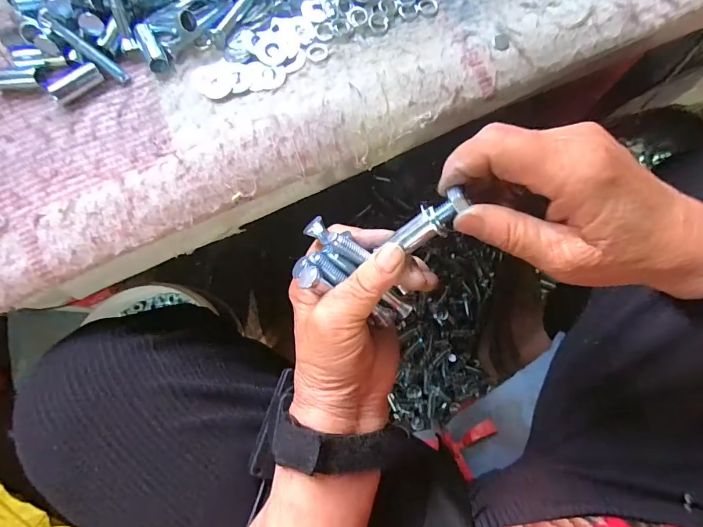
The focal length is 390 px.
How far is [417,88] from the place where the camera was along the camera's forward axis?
0.846 ft

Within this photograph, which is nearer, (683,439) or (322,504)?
(322,504)

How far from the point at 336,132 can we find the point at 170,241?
133 mm

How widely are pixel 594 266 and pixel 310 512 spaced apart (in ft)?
0.62

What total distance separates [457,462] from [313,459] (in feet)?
0.74

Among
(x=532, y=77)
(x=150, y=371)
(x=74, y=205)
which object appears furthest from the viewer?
(x=150, y=371)

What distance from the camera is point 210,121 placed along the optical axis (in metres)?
0.25

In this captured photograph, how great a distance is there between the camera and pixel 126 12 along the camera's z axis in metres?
0.26

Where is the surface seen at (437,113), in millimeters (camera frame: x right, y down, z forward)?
(58, -100, 261)

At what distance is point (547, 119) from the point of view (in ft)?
1.91

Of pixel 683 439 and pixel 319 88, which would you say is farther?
pixel 683 439

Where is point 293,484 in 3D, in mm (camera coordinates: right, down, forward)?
(-32, 123, 218)

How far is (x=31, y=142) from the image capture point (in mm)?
249

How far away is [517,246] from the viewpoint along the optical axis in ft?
0.61

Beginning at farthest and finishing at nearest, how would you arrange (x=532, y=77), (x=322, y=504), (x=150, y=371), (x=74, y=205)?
(x=150, y=371), (x=532, y=77), (x=74, y=205), (x=322, y=504)

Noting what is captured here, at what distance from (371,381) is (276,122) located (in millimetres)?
172

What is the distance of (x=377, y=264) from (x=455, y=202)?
0.05 meters

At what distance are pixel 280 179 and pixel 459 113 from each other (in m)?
0.13

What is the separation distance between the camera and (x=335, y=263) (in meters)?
0.22

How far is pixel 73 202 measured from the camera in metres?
0.24

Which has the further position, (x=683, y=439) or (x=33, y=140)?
(x=683, y=439)

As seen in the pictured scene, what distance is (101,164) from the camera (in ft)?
0.81

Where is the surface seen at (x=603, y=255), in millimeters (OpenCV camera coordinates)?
(109, -3, 170)
